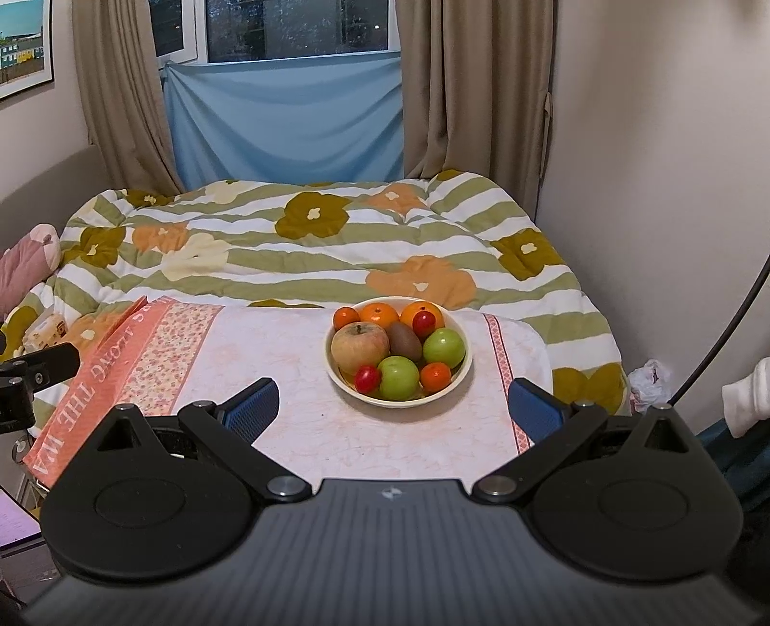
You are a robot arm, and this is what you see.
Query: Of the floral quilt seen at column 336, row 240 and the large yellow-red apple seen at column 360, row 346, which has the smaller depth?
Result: The nearer one is the large yellow-red apple.
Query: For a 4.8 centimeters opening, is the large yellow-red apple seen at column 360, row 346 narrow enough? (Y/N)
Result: N
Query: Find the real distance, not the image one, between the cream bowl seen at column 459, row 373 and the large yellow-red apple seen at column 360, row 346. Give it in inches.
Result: Best guess: 5.1 inches.
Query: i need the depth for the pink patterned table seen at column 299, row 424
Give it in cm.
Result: About 41.1 centimeters.
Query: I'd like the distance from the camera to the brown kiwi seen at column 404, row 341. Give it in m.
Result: Around 0.454 meters.
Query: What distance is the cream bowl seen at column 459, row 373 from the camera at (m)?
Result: Its depth is about 0.446 meters.
